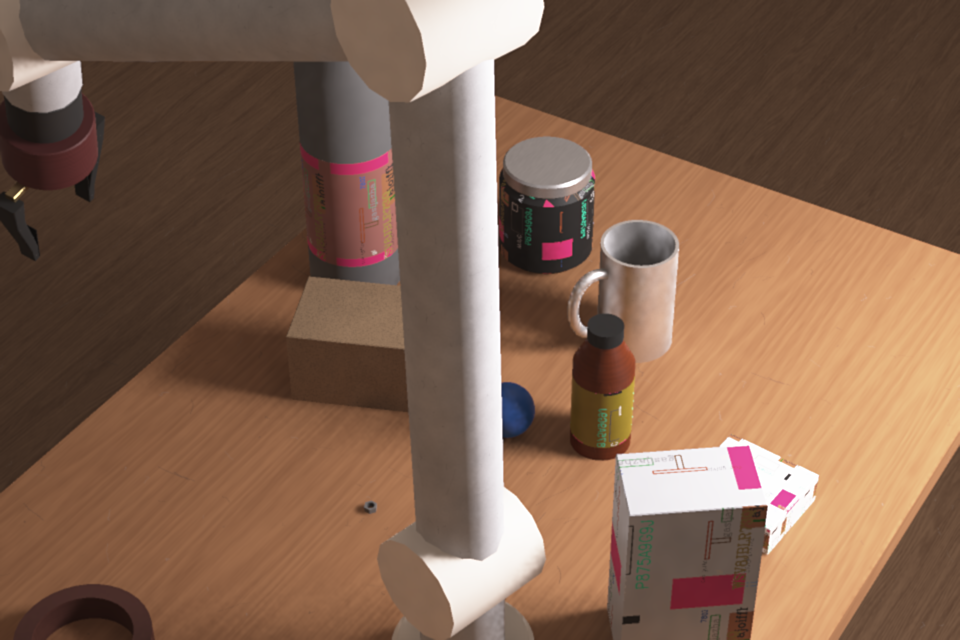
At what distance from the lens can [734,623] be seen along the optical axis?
4.571ft

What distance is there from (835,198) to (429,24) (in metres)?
2.153

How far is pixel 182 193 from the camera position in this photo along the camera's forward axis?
10.133ft

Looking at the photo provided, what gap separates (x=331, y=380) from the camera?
5.325ft

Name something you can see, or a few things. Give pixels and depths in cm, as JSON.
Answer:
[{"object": "box", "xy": [686, 544], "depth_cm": 133.3}]

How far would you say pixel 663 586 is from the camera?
53.50 inches

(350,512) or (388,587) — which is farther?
(350,512)

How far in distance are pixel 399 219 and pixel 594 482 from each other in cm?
49.8

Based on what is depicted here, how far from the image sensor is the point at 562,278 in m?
1.774

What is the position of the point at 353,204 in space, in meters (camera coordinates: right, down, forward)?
(-0.113, -0.103, 1.680)

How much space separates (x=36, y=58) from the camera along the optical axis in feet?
4.526

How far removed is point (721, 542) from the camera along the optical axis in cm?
133.5

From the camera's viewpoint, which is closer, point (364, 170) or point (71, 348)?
point (364, 170)

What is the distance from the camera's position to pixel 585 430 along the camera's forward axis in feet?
5.150

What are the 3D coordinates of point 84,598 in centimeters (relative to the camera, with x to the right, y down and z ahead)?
(-30.3, 21.3, 144.1)

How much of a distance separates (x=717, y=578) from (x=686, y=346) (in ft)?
1.236

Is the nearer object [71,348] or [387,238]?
[387,238]

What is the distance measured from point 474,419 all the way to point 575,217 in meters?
0.556
